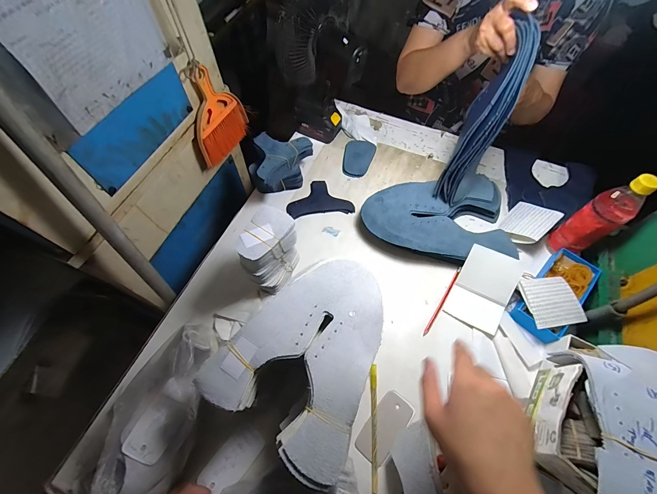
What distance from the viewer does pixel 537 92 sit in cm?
60.6

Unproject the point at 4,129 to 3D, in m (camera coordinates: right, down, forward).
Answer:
(-0.353, -0.128, 0.322)

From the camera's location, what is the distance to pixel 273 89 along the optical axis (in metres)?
1.442

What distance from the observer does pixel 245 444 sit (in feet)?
1.539

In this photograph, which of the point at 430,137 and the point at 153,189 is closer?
the point at 153,189

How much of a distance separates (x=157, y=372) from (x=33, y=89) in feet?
1.333

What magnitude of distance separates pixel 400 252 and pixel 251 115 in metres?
1.224

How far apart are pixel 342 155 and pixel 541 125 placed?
1.586 metres

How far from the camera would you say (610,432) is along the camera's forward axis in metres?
0.333

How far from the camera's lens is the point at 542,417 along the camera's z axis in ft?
1.260

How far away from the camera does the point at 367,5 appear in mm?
1728

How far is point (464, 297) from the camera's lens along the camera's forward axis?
0.590 meters

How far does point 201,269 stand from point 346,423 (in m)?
0.413

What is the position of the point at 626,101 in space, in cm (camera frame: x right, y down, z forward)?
(141.7, -69.3, 140.4)

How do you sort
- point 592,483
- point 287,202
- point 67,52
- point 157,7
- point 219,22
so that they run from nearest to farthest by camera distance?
point 592,483
point 67,52
point 157,7
point 287,202
point 219,22

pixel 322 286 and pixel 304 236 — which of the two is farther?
pixel 304 236

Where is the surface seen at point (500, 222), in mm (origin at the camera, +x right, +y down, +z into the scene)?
(393, -57, 673)

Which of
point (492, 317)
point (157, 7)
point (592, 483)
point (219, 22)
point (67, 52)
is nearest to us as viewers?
point (592, 483)

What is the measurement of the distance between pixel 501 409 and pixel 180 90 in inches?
26.74

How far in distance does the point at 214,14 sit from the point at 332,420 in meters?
0.934

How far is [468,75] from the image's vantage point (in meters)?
0.786

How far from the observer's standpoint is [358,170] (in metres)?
0.724

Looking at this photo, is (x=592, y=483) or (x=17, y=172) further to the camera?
(x=17, y=172)
